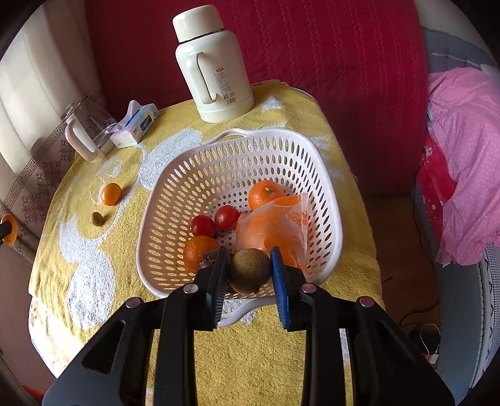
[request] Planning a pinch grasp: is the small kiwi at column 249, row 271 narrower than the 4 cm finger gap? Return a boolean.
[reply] true
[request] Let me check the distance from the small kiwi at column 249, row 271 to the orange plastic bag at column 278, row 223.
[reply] ~5.8 cm
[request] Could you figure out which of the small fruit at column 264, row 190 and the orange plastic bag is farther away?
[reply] The small fruit, by depth.
